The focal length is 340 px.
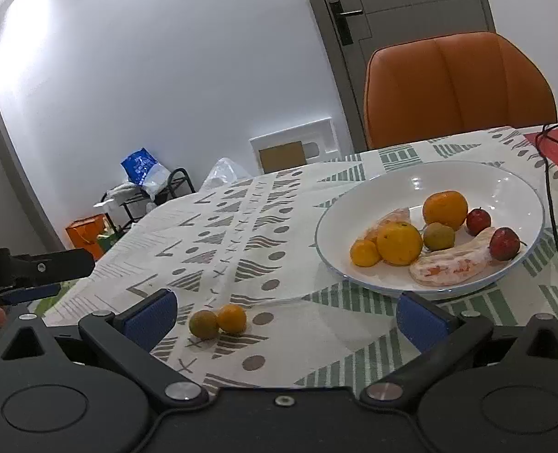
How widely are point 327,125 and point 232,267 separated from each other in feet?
4.885

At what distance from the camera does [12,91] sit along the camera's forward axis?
202.3 centimetres

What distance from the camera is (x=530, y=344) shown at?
6.3cm

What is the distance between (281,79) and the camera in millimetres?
1661

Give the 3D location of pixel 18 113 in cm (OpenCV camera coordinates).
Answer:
(-217.1, -90.1, 212.0)

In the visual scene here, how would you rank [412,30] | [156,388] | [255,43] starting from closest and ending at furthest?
[156,388], [412,30], [255,43]

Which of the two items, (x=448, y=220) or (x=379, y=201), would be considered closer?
(x=448, y=220)

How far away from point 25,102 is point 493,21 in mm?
3197

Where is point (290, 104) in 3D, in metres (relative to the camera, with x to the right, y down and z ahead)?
(0.061, -0.636, 1.721)

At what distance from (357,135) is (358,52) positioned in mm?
437

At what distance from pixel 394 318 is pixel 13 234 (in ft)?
9.496

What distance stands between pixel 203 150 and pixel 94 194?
1040 mm

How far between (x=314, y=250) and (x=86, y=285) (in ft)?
1.149

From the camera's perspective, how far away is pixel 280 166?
184.2cm

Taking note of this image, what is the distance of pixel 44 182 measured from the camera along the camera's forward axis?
7.854ft

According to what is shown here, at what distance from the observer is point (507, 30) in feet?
3.700

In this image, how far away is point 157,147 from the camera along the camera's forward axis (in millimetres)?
2015

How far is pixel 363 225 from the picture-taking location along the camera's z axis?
341 mm

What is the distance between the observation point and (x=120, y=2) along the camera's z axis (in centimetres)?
156.2

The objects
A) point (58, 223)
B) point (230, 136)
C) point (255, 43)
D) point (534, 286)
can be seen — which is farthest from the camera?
point (58, 223)

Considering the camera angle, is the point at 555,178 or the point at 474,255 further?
the point at 555,178

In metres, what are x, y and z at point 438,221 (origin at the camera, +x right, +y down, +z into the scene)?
(0.142, -0.003, 0.283)

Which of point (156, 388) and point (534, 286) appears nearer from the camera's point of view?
point (156, 388)
